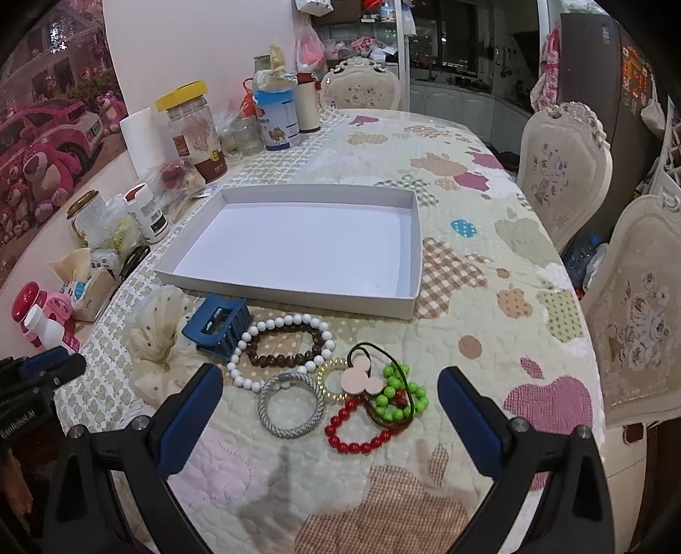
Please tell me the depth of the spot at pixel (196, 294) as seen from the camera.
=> roughly 30.1 cm
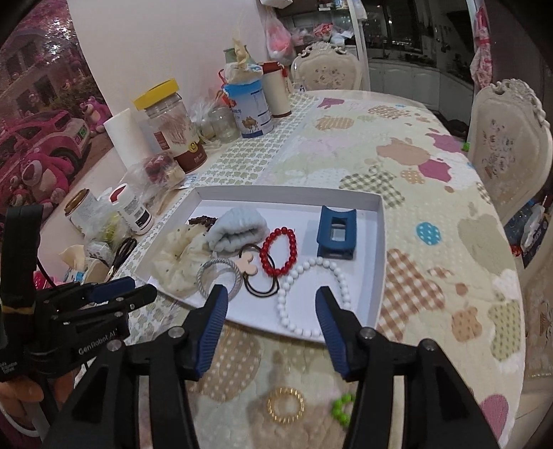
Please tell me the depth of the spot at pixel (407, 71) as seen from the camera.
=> roughly 203.4 cm
